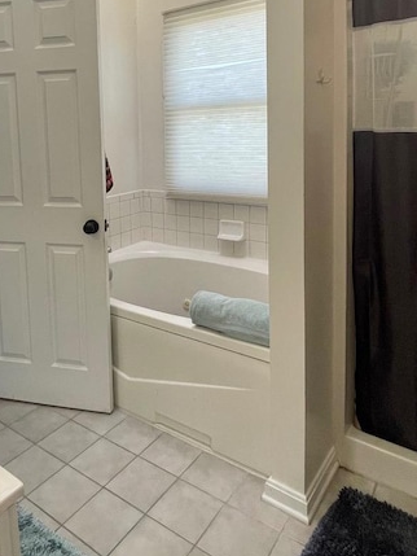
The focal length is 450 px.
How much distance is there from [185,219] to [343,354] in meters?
1.48

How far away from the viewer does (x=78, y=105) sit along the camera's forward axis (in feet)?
6.02

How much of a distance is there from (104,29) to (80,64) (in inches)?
38.4

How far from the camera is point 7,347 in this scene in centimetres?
226

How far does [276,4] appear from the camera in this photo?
1.30 meters

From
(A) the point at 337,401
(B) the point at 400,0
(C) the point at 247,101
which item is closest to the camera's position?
(B) the point at 400,0

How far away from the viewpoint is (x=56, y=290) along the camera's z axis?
2.12 metres

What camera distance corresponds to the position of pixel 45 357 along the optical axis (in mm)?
2234

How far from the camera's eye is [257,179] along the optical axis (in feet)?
8.79

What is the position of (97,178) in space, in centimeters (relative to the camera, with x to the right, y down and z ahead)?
(-50, -46, 192)

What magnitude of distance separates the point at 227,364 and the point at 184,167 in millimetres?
1486

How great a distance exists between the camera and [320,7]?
1384mm

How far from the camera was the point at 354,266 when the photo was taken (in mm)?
1768

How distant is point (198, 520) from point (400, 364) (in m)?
0.89

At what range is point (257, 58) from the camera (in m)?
2.50

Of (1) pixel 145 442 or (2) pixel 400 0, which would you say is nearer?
(2) pixel 400 0

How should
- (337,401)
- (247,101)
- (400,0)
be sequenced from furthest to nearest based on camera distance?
(247,101)
(337,401)
(400,0)

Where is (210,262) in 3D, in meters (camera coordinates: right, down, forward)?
(0.00, -0.13, 2.81)

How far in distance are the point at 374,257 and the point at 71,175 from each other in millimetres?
1283

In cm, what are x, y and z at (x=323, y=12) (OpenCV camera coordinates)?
(38, -89, 141)

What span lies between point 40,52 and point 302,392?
1.73 m

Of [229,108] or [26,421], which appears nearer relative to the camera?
[26,421]
